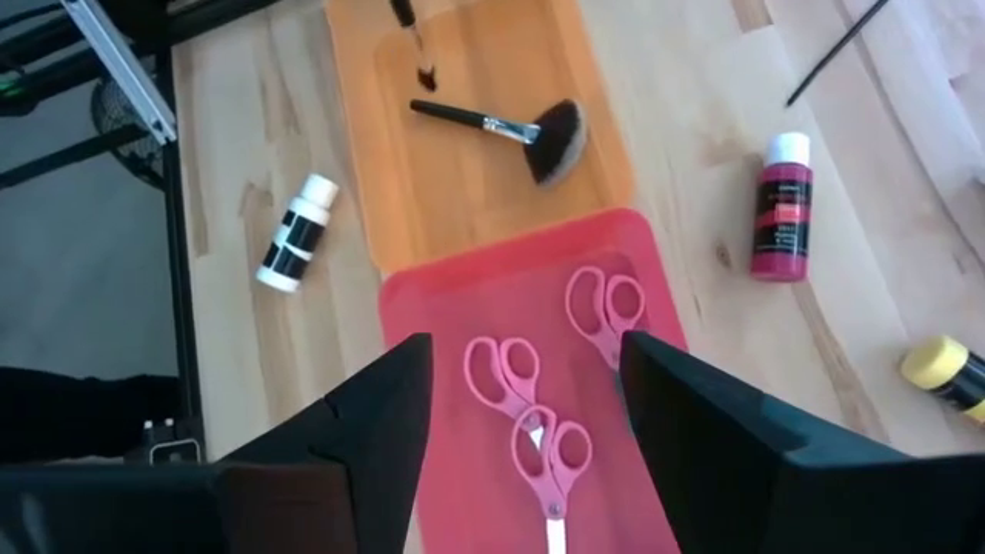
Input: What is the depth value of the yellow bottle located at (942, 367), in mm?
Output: 290 millimeters
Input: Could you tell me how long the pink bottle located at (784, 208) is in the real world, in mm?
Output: 102 millimeters
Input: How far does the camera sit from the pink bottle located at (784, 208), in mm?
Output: 325 millimeters
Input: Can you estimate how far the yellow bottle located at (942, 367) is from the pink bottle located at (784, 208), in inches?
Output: 5 inches
